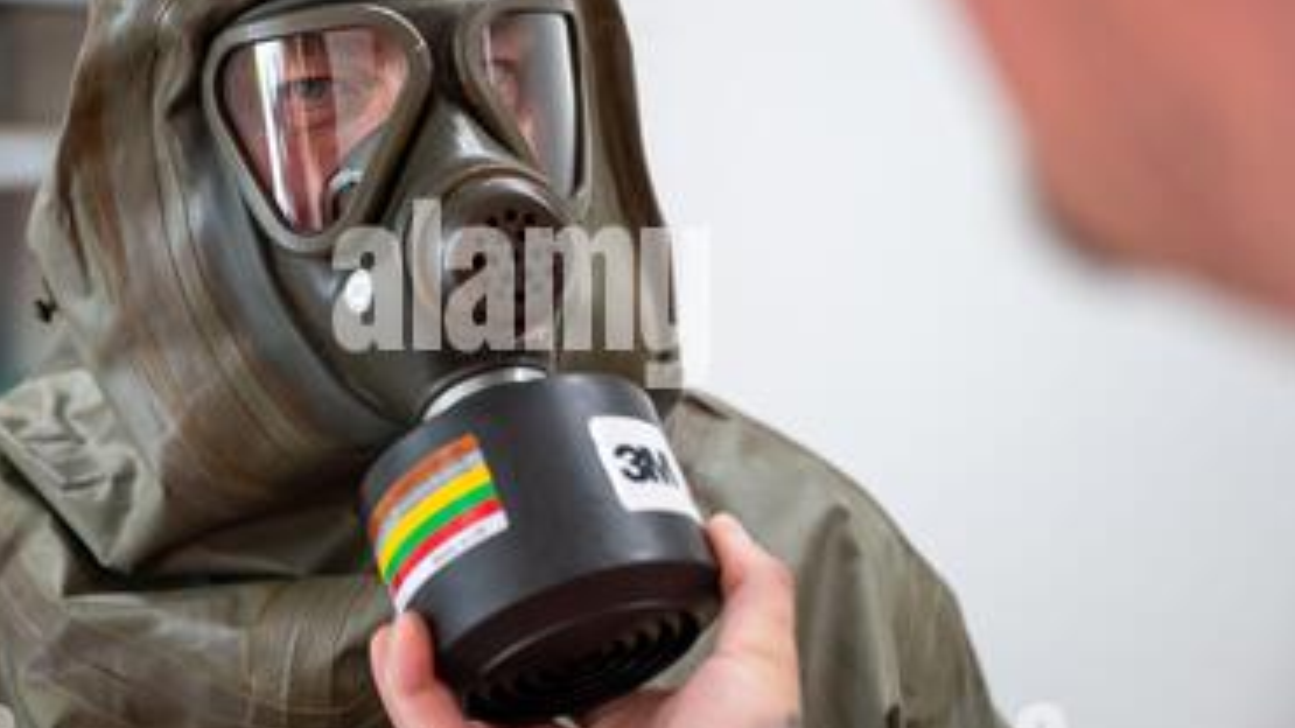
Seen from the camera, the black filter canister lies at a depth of 74.9cm.
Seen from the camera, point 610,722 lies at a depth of 82.0cm.
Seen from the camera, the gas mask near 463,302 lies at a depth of 81.4cm.
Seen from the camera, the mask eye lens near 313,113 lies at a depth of 86.7cm.
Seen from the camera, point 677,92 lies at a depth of 110.5cm.
